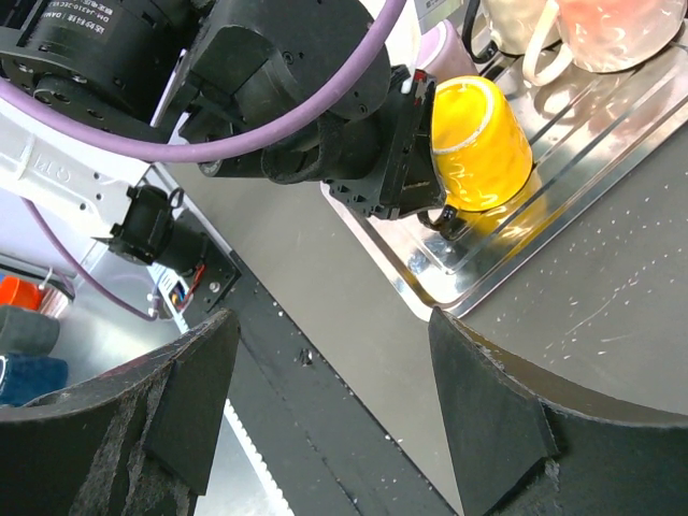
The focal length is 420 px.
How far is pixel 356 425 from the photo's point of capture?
377 mm

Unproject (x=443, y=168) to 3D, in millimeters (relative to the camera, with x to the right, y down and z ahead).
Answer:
(79, -74, 335)

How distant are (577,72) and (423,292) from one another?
9.70 inches

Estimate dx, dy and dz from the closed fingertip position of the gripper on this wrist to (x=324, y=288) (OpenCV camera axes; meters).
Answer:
(-0.018, 0.009, 0.309)

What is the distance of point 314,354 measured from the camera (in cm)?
43.2

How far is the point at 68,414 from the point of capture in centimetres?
6.1

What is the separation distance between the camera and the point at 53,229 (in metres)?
0.753

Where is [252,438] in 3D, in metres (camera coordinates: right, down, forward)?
(-0.095, 0.183, 0.435)

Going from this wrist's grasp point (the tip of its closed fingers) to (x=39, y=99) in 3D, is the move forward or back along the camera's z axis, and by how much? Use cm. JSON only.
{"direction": "forward", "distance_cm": 3.2}

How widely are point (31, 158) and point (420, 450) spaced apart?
434mm

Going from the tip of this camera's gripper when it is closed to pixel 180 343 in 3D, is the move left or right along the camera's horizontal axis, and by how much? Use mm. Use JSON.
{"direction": "left", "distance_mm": 39}

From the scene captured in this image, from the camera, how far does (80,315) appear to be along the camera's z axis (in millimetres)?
748

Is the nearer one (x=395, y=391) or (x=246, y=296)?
(x=395, y=391)

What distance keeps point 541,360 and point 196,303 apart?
0.429 meters

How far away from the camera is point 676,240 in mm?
293

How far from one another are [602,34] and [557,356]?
255 mm

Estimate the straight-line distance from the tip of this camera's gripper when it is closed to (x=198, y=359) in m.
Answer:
0.054

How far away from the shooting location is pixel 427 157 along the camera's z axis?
31.3 cm

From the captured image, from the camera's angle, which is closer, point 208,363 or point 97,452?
point 97,452

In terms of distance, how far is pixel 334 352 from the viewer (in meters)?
0.421

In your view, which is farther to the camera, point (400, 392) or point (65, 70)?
point (400, 392)

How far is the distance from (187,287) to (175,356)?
1.718 ft

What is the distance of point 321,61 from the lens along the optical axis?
0.157 meters

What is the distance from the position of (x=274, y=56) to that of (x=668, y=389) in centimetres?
30.4

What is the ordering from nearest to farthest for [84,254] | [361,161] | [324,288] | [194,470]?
[194,470] → [361,161] → [324,288] → [84,254]

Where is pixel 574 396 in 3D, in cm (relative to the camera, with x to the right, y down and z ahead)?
(4.3, 2.5, 7.7)

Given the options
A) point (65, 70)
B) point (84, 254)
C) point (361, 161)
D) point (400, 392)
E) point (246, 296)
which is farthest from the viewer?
point (84, 254)
